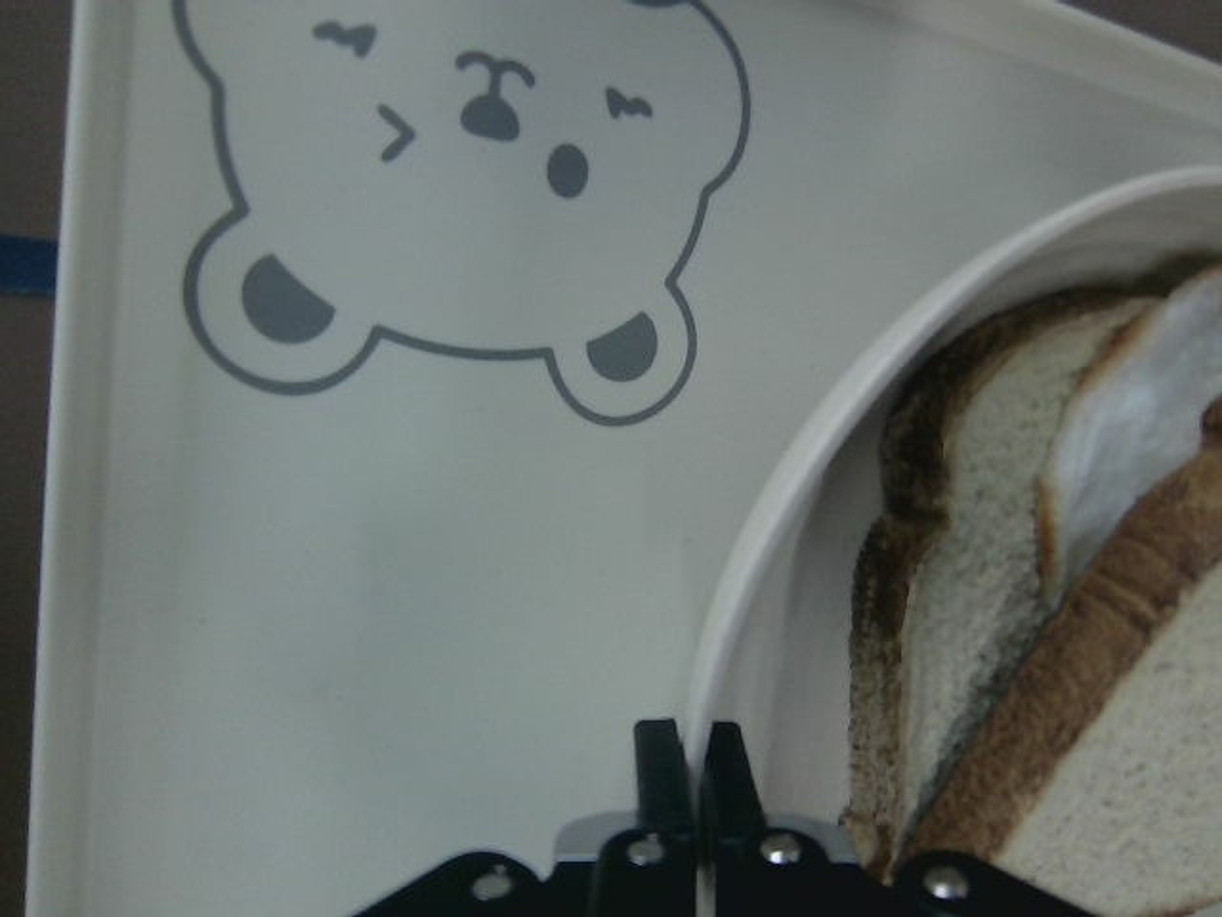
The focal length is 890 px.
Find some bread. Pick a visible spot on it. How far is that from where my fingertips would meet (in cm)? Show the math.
Where the fingertips would meet: at (684, 779), depth ≈ 16.0 cm
Bread: at (969, 434), depth ≈ 17.0 cm
Ahead = object depth - fingertip depth = 17.0 - 16.0 = 1.0 cm
Right of the fingertips ≈ 5.5 cm
Down from the fingertips ≈ -6.3 cm
Total distance = √(ahead² + right² + down²) = √(1.0² + 5.5² + (-6.3)²) = 8.4 cm
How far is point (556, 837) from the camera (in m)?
0.212
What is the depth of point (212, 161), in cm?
16.4
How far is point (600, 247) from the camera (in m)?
0.194
